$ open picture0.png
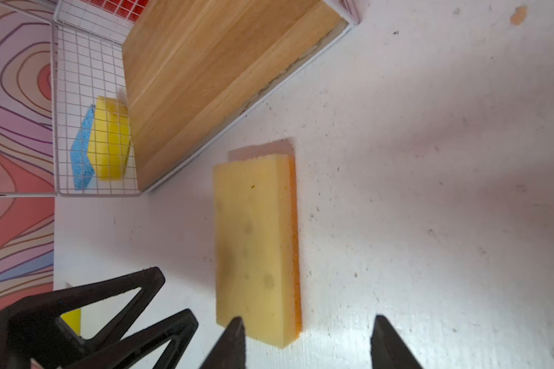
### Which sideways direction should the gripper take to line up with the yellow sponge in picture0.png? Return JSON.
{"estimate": "left"}

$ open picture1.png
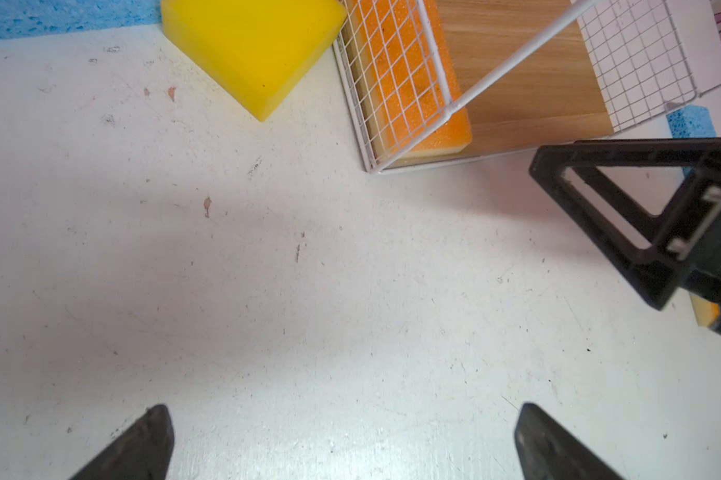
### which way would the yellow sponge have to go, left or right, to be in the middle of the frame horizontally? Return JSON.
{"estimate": "right"}

